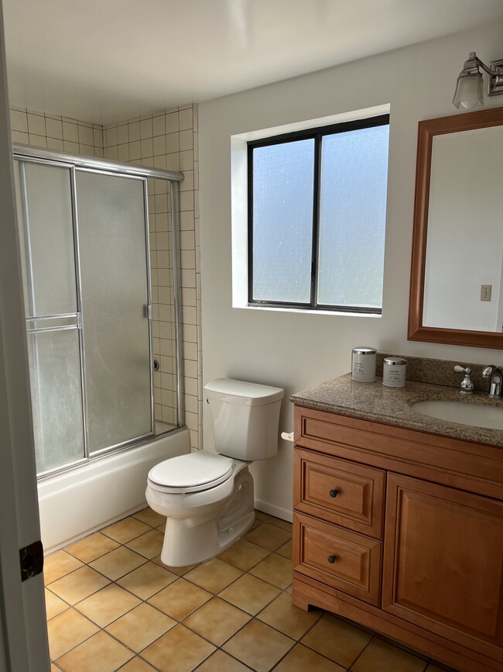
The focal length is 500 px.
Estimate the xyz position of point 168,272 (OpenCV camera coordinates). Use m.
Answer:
(-0.51, -0.39, 3.07)

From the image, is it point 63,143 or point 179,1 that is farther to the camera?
point 63,143

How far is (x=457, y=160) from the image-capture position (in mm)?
2010

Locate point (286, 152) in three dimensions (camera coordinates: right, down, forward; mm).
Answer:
(190, -987, 2713)

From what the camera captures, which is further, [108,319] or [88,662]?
[108,319]

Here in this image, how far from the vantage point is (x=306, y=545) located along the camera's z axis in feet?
6.63

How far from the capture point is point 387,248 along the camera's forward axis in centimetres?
224

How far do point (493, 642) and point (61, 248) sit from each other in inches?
92.1

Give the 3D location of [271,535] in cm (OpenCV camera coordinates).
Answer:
(10, 104, 262)

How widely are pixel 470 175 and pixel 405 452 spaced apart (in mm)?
1114

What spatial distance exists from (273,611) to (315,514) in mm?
458

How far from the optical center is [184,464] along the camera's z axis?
96.9 inches

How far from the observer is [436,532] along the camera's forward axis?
1.66 meters

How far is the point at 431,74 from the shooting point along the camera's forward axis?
6.68ft

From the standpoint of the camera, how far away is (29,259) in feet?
7.56

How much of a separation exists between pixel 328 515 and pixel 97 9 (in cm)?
202

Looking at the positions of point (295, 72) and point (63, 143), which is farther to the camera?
point (63, 143)

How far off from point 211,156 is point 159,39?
85cm

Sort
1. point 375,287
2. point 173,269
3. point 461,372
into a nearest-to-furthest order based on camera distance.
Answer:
1. point 461,372
2. point 375,287
3. point 173,269

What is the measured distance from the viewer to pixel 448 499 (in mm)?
1626

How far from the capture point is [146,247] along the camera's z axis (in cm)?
287

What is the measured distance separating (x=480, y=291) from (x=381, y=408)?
0.66m

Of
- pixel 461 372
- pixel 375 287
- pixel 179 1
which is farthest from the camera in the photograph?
pixel 375 287
